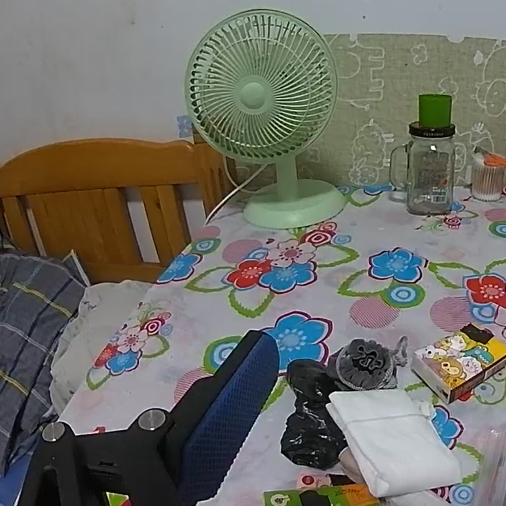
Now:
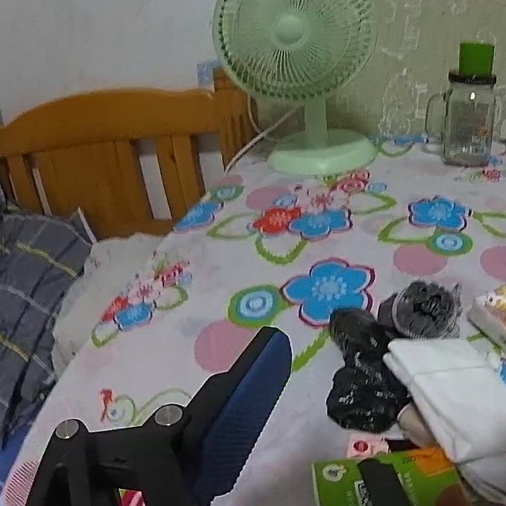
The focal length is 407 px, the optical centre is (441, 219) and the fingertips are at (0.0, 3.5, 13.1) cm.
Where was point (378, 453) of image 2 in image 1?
[321, 486]
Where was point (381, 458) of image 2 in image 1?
[320, 490]
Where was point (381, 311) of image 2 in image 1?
[329, 364]
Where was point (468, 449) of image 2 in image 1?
[386, 487]
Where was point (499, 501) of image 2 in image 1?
out of view
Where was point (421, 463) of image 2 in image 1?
[350, 496]
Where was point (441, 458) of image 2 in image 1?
[366, 493]
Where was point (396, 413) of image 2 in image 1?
[337, 453]
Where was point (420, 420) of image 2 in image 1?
[353, 460]
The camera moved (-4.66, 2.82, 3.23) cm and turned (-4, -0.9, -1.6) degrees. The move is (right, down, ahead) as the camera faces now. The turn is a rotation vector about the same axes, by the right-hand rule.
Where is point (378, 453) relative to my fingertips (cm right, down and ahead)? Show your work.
Match in image 1: (321, 486)
Lens distortion: too large to triangulate
Depth ≈ 21.0 cm
Right of the camera ≈ -3.7 cm
Down from the camera ≈ 13.8 cm
From the fingertips = (right, down, depth) - fingertips = (-3.7, 13.8, 21.0) - (0.0, 3.5, 13.1) = (-3.7, 10.3, 7.9) cm
Between the fingers? no
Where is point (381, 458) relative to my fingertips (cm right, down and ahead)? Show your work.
Match in image 1: (320, 490)
Lens distortion: too large to triangulate
Depth ≈ 18.3 cm
Right of the camera ≈ -3.1 cm
Down from the camera ≈ 12.3 cm
From the fingertips = (right, down, depth) - fingertips = (-3.1, 12.3, 18.3) - (0.0, 3.5, 13.1) = (-3.1, 8.8, 5.2) cm
Between the fingers? no
